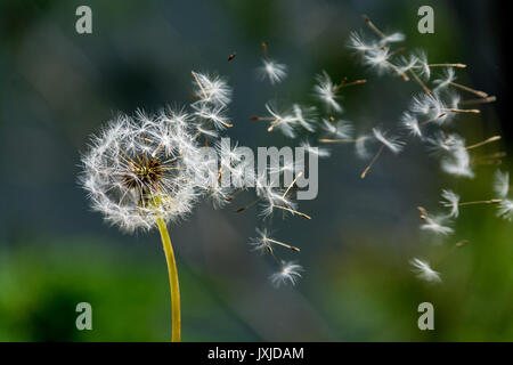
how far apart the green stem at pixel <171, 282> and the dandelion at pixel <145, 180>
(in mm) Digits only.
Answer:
33
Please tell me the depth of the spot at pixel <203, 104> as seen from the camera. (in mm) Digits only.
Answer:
203
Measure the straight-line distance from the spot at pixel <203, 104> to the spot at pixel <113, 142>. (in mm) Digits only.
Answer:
35
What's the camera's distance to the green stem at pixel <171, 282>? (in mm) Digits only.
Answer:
169
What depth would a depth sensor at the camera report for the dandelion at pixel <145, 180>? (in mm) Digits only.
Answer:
176
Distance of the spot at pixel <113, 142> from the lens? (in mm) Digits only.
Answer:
190
